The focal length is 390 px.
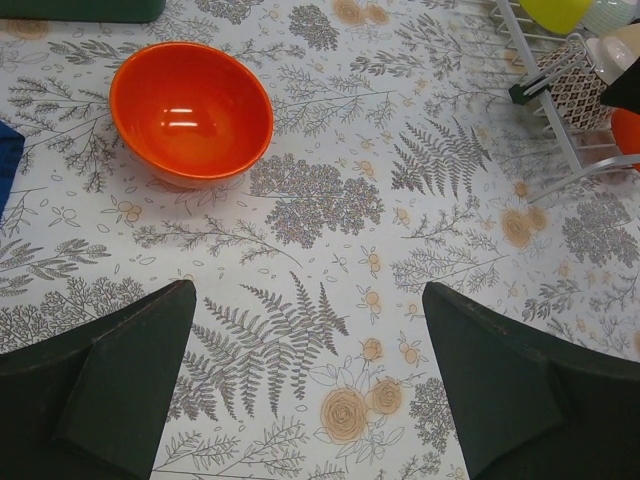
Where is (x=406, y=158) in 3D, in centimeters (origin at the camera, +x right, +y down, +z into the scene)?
(9.9, -8.9, 41.1)

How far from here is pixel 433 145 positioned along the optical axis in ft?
1.420

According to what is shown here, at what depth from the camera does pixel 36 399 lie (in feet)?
0.215

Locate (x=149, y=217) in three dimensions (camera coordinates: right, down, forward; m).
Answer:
(-0.123, -0.020, 0.296)

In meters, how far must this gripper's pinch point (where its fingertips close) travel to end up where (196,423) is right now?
0.175

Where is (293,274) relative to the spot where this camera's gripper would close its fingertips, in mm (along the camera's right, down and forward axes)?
(-14, 7, 176)

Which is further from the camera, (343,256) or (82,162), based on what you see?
(343,256)

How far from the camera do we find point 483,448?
9.9cm

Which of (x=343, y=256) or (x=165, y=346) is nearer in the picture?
(x=165, y=346)

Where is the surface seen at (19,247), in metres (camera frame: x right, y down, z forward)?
(-0.195, 0.003, 0.259)

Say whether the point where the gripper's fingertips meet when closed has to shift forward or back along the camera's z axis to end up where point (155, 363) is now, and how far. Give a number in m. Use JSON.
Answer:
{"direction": "back", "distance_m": 0.035}

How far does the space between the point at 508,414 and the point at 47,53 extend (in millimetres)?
383

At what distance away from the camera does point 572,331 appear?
0.426 metres

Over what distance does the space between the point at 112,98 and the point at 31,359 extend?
22.4 centimetres

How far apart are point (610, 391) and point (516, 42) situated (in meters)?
0.504

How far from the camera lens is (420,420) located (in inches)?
12.88

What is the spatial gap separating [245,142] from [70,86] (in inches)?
5.70

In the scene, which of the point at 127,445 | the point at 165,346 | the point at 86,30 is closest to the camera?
the point at 127,445

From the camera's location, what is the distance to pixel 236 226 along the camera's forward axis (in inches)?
12.58

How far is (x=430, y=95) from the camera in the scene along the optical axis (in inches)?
17.97

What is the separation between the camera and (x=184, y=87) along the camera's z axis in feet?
0.999

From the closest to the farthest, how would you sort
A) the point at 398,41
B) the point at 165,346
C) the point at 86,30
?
1. the point at 165,346
2. the point at 86,30
3. the point at 398,41

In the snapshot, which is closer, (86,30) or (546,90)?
(86,30)

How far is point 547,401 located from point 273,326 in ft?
0.812

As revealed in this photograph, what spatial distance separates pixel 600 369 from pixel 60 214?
31.0 centimetres

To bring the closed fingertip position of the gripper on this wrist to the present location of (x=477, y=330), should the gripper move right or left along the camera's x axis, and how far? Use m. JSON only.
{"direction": "right", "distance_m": 0.045}

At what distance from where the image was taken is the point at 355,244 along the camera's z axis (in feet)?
1.168
